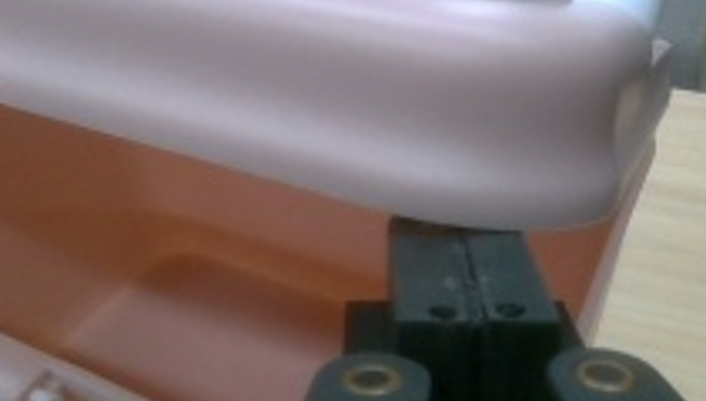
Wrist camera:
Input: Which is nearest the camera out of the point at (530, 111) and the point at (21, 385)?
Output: the point at (530, 111)
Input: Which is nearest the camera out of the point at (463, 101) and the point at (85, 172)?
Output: the point at (463, 101)
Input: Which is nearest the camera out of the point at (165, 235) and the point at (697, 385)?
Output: the point at (697, 385)
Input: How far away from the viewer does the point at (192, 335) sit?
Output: approx. 319 millimetres
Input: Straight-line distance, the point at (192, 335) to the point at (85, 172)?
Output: approx. 83 millimetres
